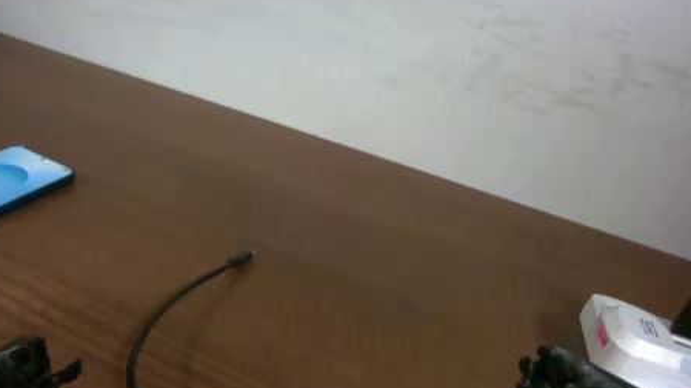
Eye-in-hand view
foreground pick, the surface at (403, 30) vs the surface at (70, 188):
The surface at (70, 188).
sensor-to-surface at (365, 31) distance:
581 millimeters.
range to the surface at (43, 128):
484 millimeters.
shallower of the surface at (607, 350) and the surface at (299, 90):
The surface at (607, 350).
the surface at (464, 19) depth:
554 millimeters.
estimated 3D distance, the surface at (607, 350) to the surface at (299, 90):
429 millimeters.
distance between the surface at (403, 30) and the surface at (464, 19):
65 millimeters.
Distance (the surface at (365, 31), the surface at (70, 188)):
362 millimeters.
